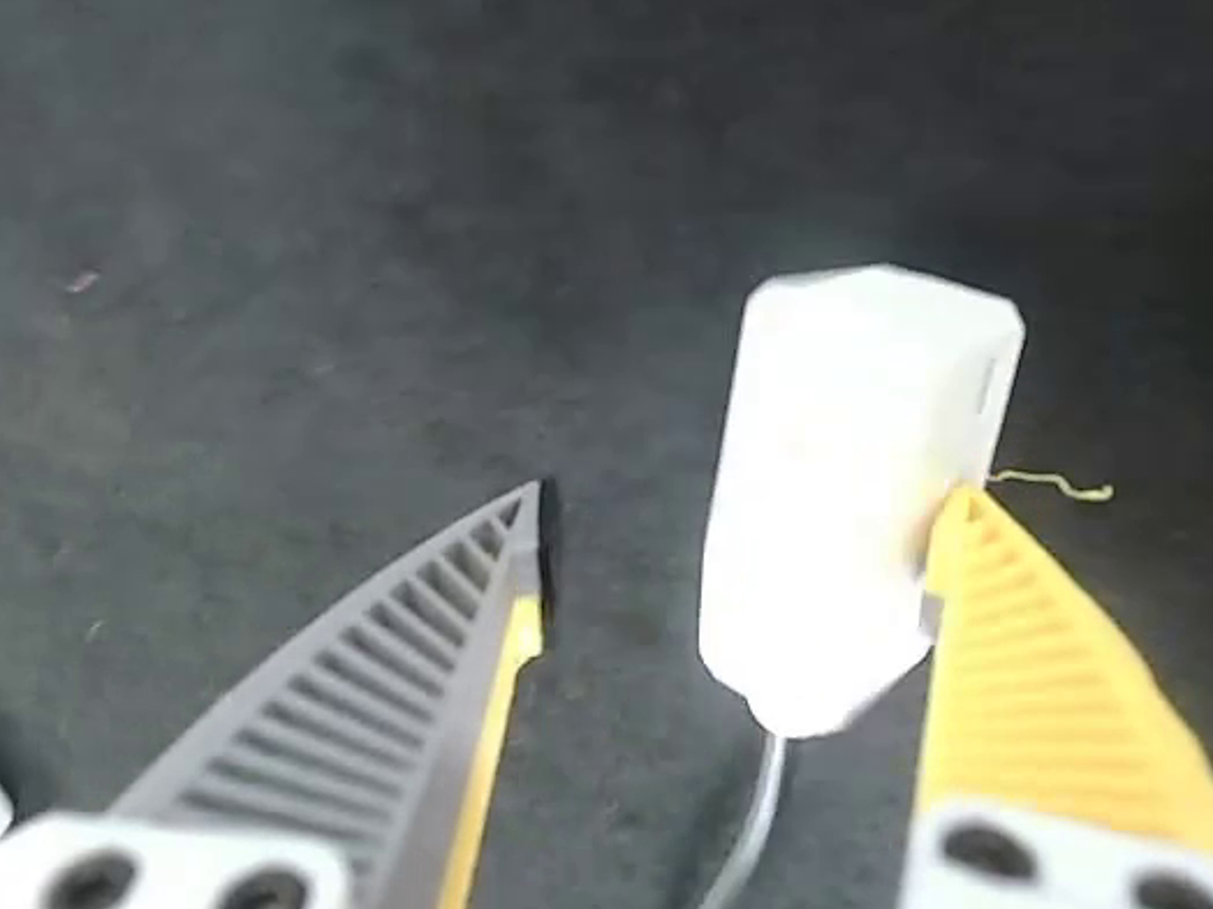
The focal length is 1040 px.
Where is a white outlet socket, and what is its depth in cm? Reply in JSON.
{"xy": [853, 470], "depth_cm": 12.4}
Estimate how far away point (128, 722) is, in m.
0.22
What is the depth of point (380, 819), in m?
0.08
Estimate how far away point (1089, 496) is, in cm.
14.5
